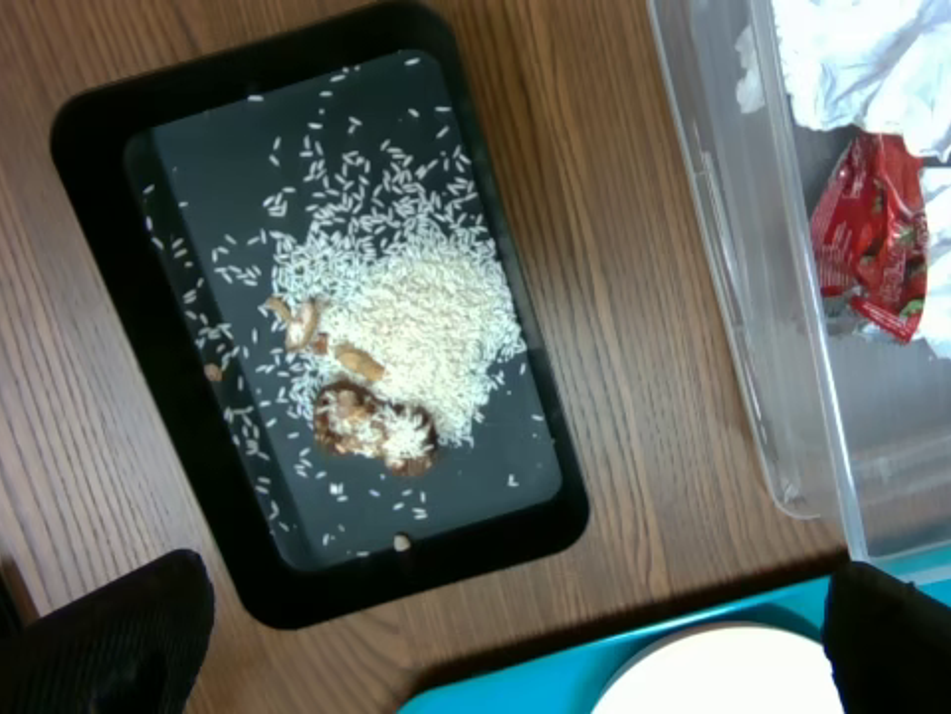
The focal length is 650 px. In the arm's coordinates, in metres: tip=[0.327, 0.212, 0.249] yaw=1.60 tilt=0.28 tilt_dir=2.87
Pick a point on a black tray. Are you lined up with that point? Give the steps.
Black tray: at (86, 139)
Where the gripper would land: (480, 333)
Offset right in the picture ≈ -0.180 m
Offset up in the picture ≈ 0.092 m
Picture right, in the arm's axes = (cos(yaw), sin(yaw)) = (cos(1.60), sin(1.60)) = (-0.029, 1.000)
Picture up, in the arm's axes = (-sin(yaw), cos(yaw)) = (-1.000, -0.029)
Move = offset right · picture right + offset up · picture up = -0.180 · (-0.029, 1.000) + 0.092 · (-1.000, -0.029) = (-0.087, -0.183) m
Goal = tip + move = (0.327, 0.212) + (-0.087, -0.183) = (0.240, 0.029) m
Distance to move = √((-0.087)² + (-0.183)²) = 0.203 m
Lined up (within 0.02 m)? 0.203 ≥ 0.02, so no
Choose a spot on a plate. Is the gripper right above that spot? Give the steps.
Plate: at (718, 683)
Where the gripper would land: (480, 333)
Offset right in the picture ≈ 0.143 m
Offset up in the picture ≈ -0.214 m
Picture right, in the arm's axes = (cos(yaw), sin(yaw)) = (cos(1.60), sin(1.60)) = (-0.029, 1.000)
Picture up, in the arm's axes = (-sin(yaw), cos(yaw)) = (-1.000, -0.029)
Move = offset right · picture right + offset up · picture up = 0.143 · (-0.029, 1.000) + (-0.214) · (-1.000, -0.029) = (0.210, 0.149) m
Goal = tip + move = (0.327, 0.212) + (0.210, 0.149) = (0.537, 0.361) m
Distance to move = √(0.210² + 0.149²) = 0.257 m
Lined up (within 0.02 m)? 0.257 ≥ 0.02, so no
